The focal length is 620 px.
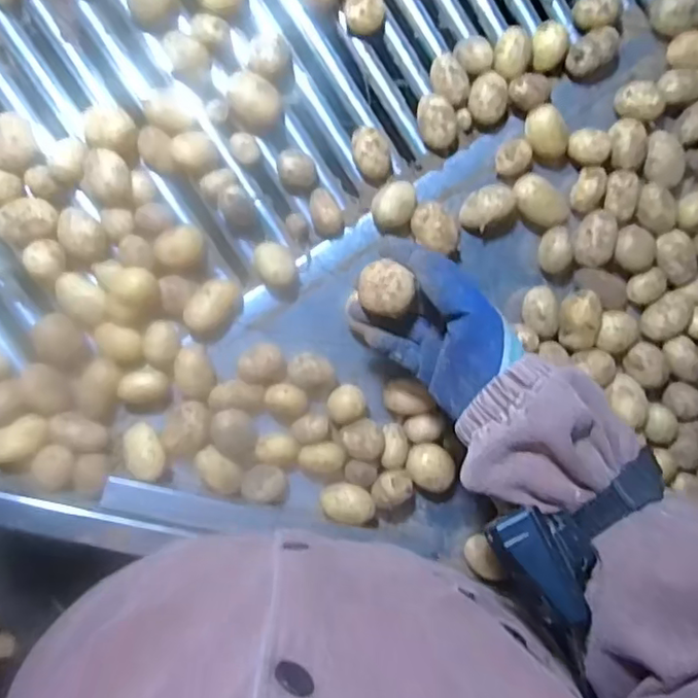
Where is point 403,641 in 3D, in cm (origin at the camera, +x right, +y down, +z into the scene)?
(2.5, 13.6, 28.9)

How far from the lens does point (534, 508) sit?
37.0 centimetres

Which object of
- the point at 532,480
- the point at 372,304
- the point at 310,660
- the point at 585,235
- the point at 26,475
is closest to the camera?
the point at 310,660

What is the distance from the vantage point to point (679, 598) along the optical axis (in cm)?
33.0

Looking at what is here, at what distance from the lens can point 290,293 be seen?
54.8 centimetres

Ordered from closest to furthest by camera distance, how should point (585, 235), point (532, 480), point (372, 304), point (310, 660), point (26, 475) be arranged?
point (310, 660) → point (532, 480) → point (372, 304) → point (26, 475) → point (585, 235)

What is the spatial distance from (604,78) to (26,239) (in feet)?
1.77

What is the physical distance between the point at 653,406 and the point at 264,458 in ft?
1.21

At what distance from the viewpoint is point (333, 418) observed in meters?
0.55

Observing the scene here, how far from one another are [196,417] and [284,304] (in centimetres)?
12.4

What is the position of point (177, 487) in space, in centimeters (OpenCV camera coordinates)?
(-14.1, 11.4, 51.1)

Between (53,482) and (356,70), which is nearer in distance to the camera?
(53,482)

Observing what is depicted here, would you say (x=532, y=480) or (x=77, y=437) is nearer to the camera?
(x=532, y=480)

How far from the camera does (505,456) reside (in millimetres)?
390

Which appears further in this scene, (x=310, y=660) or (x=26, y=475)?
(x=26, y=475)

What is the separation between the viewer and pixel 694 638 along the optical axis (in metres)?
0.32

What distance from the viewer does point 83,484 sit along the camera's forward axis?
1.670 ft

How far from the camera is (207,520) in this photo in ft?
1.71

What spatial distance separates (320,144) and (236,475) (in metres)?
0.30

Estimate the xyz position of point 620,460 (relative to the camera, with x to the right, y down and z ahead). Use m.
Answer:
(0.169, 0.070, 0.387)

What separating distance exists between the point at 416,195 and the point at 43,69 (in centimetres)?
33.4

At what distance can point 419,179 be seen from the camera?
0.56 meters

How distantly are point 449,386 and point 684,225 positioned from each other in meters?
0.31
